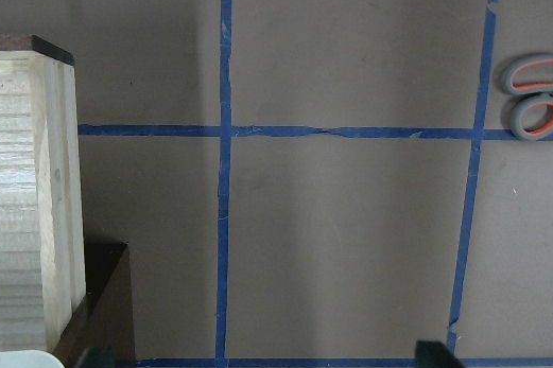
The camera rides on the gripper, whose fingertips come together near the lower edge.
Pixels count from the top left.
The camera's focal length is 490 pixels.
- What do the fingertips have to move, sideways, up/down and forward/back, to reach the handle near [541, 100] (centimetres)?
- right by 28.3 centimeters; up by 10.2 centimeters; forward by 30.4 centimeters
